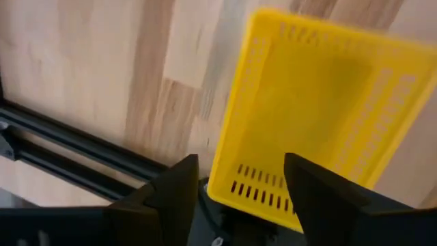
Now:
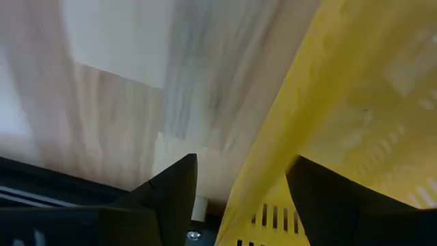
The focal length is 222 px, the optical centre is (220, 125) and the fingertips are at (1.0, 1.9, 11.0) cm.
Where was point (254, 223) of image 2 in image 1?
[239, 173]
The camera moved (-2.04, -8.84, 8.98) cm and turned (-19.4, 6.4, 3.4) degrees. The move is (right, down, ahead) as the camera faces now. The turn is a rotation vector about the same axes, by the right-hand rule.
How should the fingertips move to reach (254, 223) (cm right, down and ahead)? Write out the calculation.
In image 1: (239, 173)
Lens distortion: small
With the camera's turn undone = (239, 173) rotated by (19.4, -6.4, -3.4) degrees = (214, 96)
Shift in y = 96 − 223 = -127 px
Pixels from centre = 96 − 125 = -29 px
Depth = (focal length × move down − pixels from centre × move ahead) ÷ shift = (222 × (-8.84) − (-29) × 8.98) ÷ (-127) = (-1962.48 − (-260.42)) ÷ (-127) = -1702.06 ÷ (-127) = 13.4 cm
Right of the camera = (x − centre x) × depth ÷ focal length = (254 − 220) × 13.4 ÷ 222 = 2.1 cm
Down from the camera = (y − centre y) × depth ÷ focal length = (223 − 125) × 13.4 ÷ 222 = 5.9 cm
Offset = (right, down, depth) − fingertips = (2.1, 5.9, 13.4) − (1.0, 1.9, 11.0) = (1.1, 4.0, 2.4) cm
Between the fingers? no
